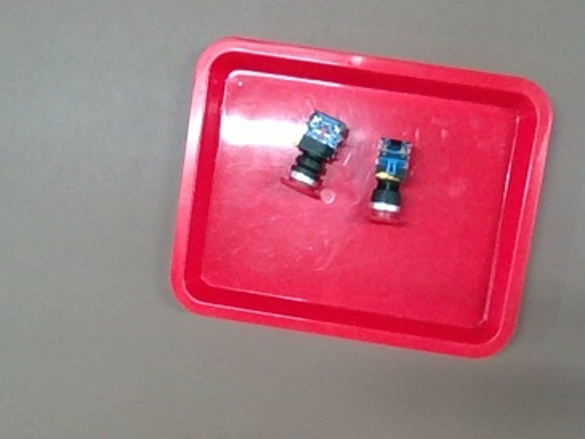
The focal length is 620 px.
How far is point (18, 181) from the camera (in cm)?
62.6
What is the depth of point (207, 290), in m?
0.617
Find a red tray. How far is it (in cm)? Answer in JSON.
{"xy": [268, 253], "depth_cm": 62.0}
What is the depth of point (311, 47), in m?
0.599
